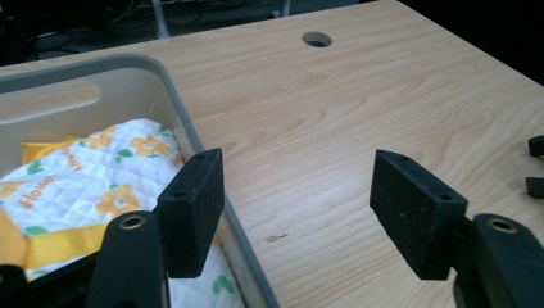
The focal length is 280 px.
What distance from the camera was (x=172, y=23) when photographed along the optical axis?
1.680 meters

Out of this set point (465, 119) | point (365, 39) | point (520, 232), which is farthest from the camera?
point (365, 39)

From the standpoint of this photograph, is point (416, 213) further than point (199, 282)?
No

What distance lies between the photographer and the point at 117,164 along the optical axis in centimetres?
21.7

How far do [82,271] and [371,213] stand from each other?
240 mm

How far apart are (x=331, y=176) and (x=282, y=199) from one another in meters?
0.058

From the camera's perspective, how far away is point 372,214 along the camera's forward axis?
0.258 meters

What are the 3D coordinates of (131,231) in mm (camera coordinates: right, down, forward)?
(-32, 18, 64)

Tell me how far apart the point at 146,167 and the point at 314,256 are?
6.03 inches

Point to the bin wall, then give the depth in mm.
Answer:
(186, 122), 193 mm

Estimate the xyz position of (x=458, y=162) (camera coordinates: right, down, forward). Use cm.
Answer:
(20.6, 0.9, 30.6)

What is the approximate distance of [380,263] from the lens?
0.231 meters

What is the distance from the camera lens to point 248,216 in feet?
0.817

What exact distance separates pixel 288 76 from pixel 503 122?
28.3cm

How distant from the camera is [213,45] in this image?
414 millimetres

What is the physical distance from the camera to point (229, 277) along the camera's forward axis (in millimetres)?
184

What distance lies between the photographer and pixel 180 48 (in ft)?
1.328

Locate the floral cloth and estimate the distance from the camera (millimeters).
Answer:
[108,180], 213 millimeters

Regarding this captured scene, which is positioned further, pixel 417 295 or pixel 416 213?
pixel 417 295
